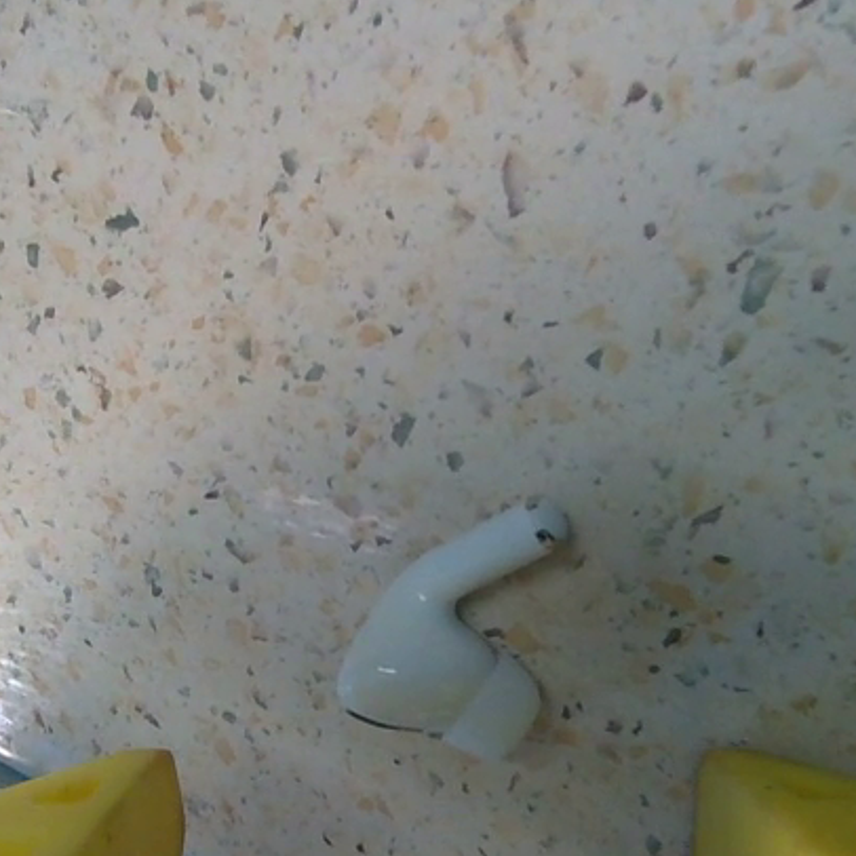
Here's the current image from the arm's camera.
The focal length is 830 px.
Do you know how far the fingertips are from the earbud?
Approximately 0.5 inches.

